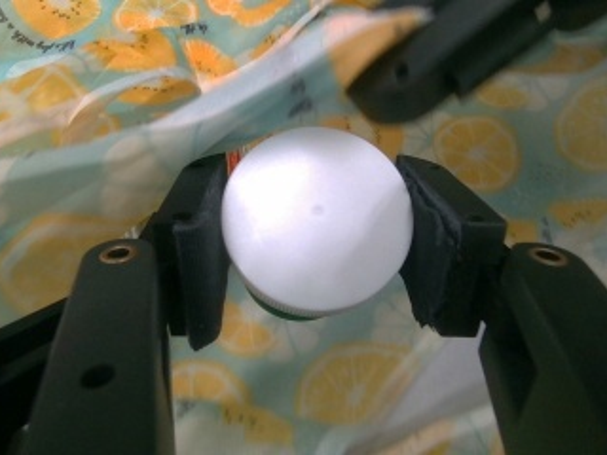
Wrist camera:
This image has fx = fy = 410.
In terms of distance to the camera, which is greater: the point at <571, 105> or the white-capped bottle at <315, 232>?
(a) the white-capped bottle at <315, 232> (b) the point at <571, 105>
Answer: (b)
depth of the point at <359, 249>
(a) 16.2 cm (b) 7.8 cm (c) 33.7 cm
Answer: (b)
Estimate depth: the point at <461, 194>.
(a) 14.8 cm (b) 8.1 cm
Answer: (b)
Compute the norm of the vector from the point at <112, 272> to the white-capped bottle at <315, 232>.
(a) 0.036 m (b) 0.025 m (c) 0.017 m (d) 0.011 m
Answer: (a)
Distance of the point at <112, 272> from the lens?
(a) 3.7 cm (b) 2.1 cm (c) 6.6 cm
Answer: (c)
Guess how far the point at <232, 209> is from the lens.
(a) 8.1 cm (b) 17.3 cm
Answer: (a)
